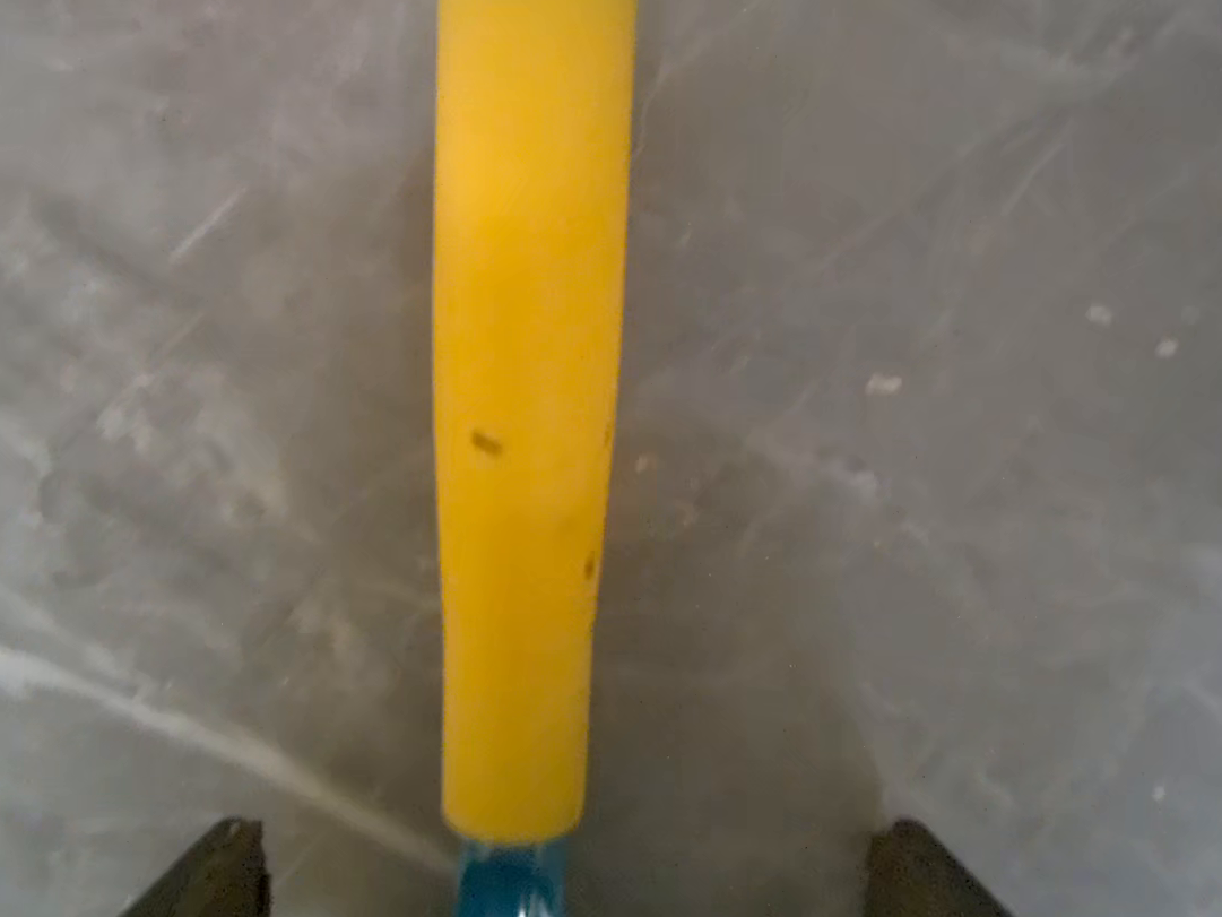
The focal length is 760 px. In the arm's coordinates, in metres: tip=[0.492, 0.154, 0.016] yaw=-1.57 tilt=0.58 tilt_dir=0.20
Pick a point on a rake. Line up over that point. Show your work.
Rake: pixel (534, 379)
Spot straight below the gripper: (549, 862)
Offset right in the picture ≈ -0.001 m
Offset up in the picture ≈ 0.055 m
Picture right, in the arm's axes = (cos(yaw), sin(yaw)) = (cos(-1.57), sin(-1.57)) = (0.001, -1.000)
Picture up, in the arm's axes = (-sin(yaw), cos(yaw)) = (1.000, 0.001)
Move = offset right × picture right + offset up × picture up = -0.001 × (0.001, -1.000) + 0.055 × (1.000, 0.001) = (0.055, 0.001) m
Target = tip + move = (0.492, 0.154) + (0.055, 0.001) = (0.547, 0.155) m
Length of the move = √(0.055² + 0.001²) = 0.055 m
Lined up already (within 0.02 m)? 0.055 ≥ 0.02, so no
